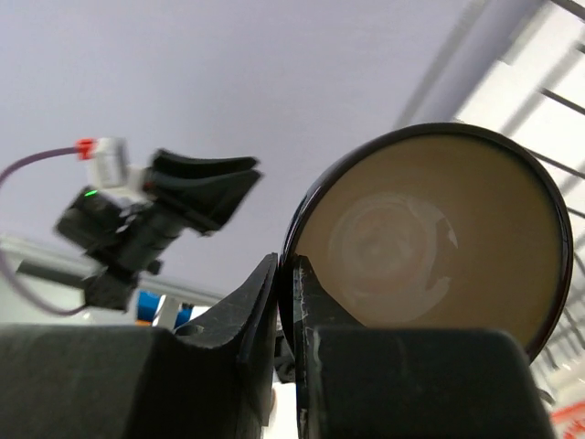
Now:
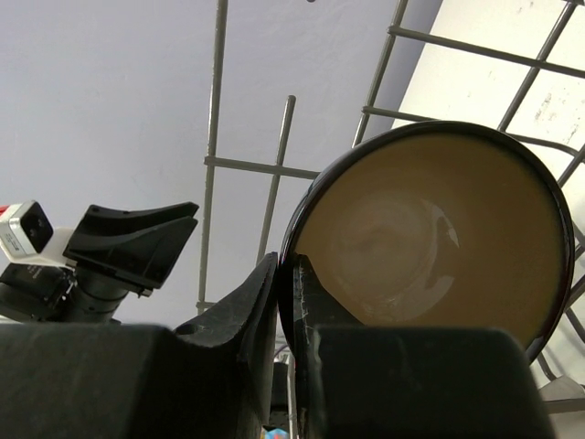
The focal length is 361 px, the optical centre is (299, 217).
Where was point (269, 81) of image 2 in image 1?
[339, 76]
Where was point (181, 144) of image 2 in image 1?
[244, 115]
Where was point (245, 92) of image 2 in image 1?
[315, 81]
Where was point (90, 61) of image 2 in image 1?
[184, 22]
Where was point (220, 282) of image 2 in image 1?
[239, 247]
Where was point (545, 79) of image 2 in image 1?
out of view
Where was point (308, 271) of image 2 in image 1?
on the gripper
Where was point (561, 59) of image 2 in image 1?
out of view
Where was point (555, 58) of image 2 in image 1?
out of view
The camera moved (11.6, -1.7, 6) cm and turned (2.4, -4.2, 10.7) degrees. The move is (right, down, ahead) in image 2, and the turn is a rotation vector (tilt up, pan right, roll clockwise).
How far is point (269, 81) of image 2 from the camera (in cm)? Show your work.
Same point in image 1: (339, 76)
Lens distortion: small
Without the rotation = (339, 76) rotated by (-2.4, 4.2, -10.7) degrees = (340, 85)
Disparity in x = 340 - 269 = 71 px
Pixels from centre = 340 - 299 = 41 px
Depth = (focal length * move right - pixels from centre * move ahead) / disparity = (361 * 11.6 - 41 * 6) / 71 = (4187.6 - 246) / 71 = 3941.6 / 71 = 55.5 cm
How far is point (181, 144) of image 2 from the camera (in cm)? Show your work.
Same point in image 1: (244, 115)
Lens distortion: small
Without the rotation = (244, 115) rotated by (-2.4, 4.2, -10.7) degrees = (255, 141)
Disparity in x = 255 - 181 = 74 px
Pixels from centre = 255 - 299 = -44 px
Depth = (focal length * move right - pixels from centre * move ahead) / disparity = (361 * 11.6 - (-44) * 6) / 74 = (4187.6 - (-264)) / 74 = 4451.6 / 74 = 60.2 cm
